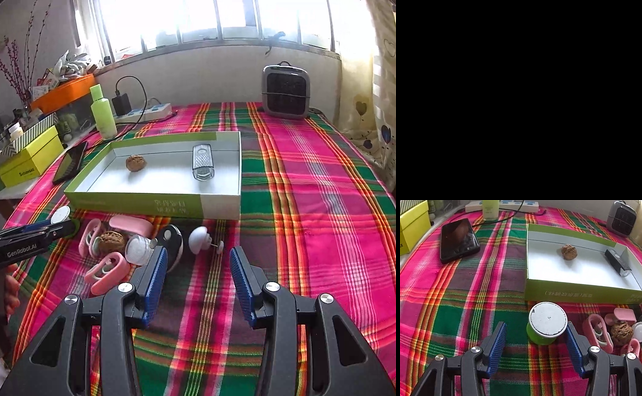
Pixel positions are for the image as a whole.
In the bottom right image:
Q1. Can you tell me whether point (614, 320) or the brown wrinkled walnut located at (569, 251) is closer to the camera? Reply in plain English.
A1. For point (614, 320) versus the brown wrinkled walnut located at (569, 251), closer to the camera is point (614, 320).

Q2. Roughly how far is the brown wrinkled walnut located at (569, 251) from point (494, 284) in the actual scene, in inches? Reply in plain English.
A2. From the brown wrinkled walnut located at (569, 251) to point (494, 284) it is 4.9 in.

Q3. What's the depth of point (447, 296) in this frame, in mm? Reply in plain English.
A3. Point (447, 296) appears at a camera distance of 150 mm.

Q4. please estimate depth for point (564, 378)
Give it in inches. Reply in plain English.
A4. Along the camera's viewing axis, point (564, 378) is 4.1 in out.

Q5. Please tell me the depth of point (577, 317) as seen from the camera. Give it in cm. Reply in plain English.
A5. The depth of point (577, 317) is 14.2 cm.

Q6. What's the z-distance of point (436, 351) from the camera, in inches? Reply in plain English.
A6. Point (436, 351) has a depth from the camera of 4.3 in.

